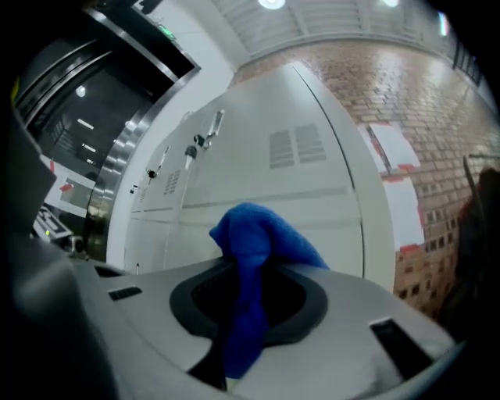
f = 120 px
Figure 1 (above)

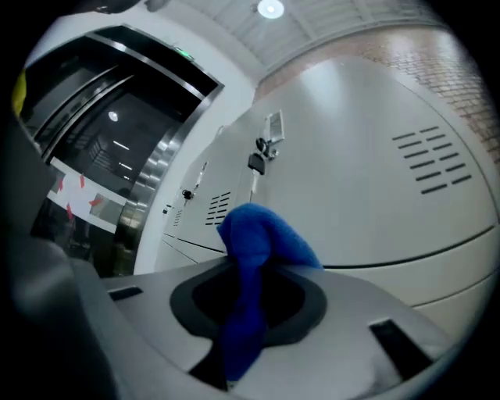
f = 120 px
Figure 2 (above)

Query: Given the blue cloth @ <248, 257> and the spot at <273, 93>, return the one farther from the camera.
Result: The spot at <273, 93>, I'd say.
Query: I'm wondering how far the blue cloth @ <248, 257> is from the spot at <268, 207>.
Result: About 2.4 in apart.
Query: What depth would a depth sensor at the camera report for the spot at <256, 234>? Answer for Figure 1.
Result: It's roughly 3.6 in from the lens.
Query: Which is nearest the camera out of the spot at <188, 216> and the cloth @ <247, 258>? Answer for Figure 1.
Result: That's the cloth @ <247, 258>.
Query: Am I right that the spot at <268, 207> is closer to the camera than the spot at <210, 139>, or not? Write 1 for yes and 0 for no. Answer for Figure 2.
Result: 1
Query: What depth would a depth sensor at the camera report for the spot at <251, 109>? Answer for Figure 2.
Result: Depth: 13.2 in.
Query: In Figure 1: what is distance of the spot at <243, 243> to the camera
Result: It's roughly 3.5 in from the lens.
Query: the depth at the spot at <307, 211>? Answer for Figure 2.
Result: 4.0 in, roughly.
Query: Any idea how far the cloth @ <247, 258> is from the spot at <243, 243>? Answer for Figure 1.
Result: I'd say 0.5 in.
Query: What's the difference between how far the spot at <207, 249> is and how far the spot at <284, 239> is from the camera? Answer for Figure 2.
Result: Approximately 3.5 in.
